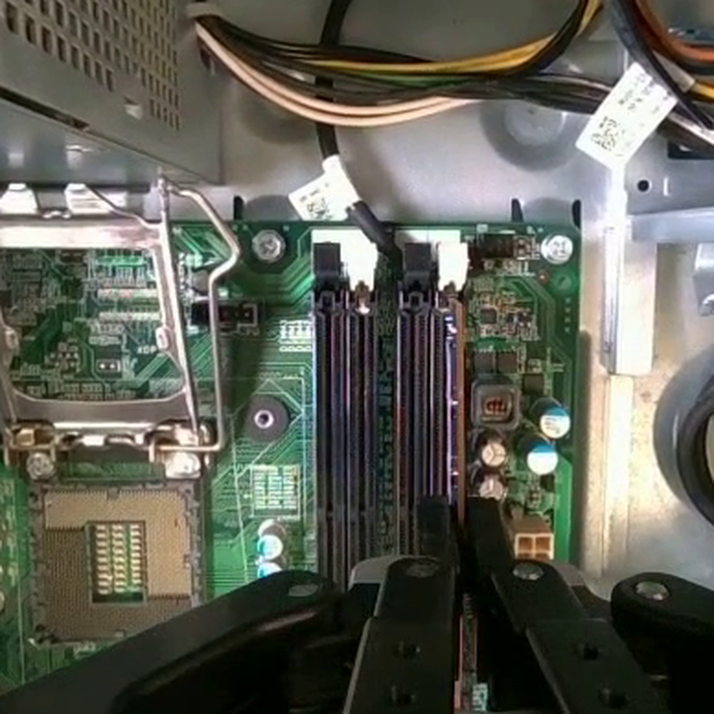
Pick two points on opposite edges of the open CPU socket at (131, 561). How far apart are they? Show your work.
Real size: about 4.1 cm
Edges: (31, 563), (197, 561)
Apparent size = sqrt((197 - 31)^2 + (563 - 561)^2) = 166 px
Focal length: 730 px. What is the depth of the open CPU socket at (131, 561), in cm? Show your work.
Depth = focal length * real size / apparent size = 730 * 4.1 / 166 = 18.0 cm
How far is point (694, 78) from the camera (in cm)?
15.8
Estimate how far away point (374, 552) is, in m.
0.184
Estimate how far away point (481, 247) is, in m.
0.181
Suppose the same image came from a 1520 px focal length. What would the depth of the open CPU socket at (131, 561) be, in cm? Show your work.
Depth = focal length * real size / apparent size = 1520 * 4.1 / 166 = 37.5 cm
